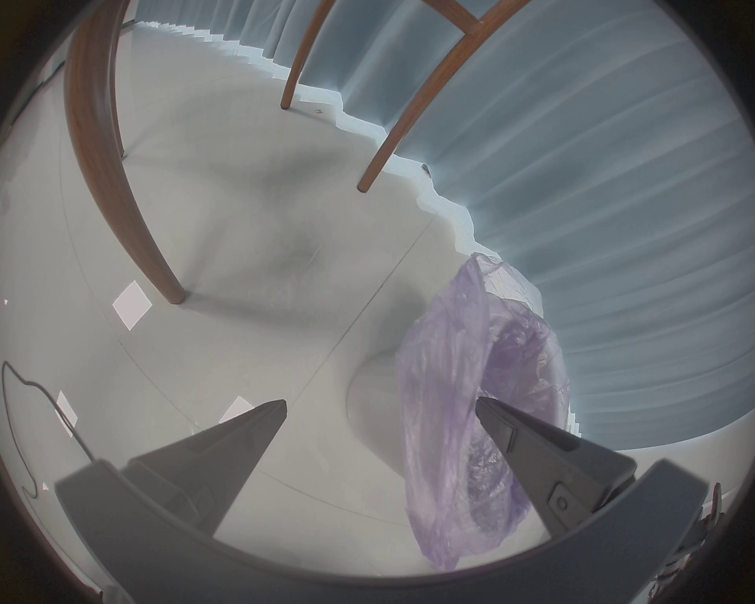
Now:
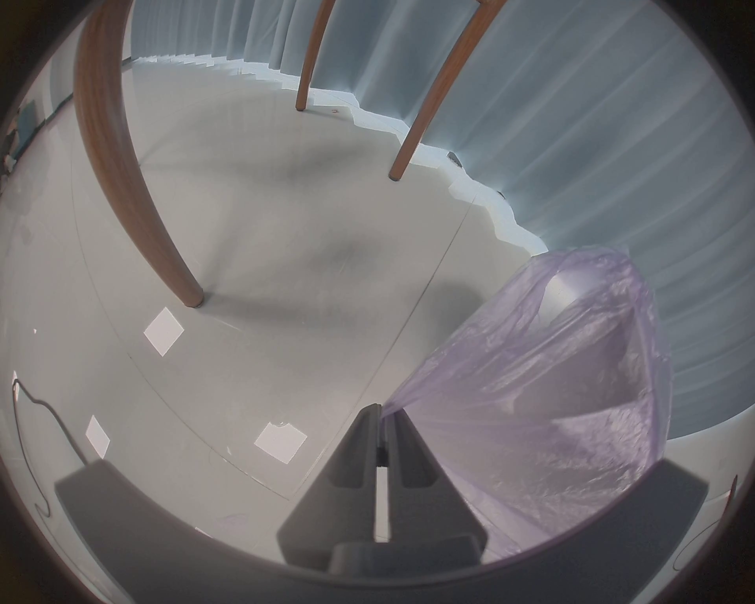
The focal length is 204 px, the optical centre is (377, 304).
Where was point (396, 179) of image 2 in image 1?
[364, 191]
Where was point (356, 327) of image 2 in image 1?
[309, 326]
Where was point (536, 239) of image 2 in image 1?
[492, 255]
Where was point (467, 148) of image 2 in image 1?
[438, 164]
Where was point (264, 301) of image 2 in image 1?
[235, 300]
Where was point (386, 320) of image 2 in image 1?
[335, 321]
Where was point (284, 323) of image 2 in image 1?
[250, 319]
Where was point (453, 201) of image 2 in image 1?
[416, 214]
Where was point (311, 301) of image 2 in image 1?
[274, 302]
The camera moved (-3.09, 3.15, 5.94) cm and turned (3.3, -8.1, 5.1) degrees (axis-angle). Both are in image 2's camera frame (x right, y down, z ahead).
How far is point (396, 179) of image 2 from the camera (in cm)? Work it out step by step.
Same point in image 1: (364, 191)
Lens distortion: too large to triangulate
Depth by eye ≈ 40.1 cm
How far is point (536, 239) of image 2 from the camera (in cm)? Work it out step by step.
Same point in image 1: (492, 255)
Lens distortion: too large to triangulate
Depth by eye ≈ 56.9 cm
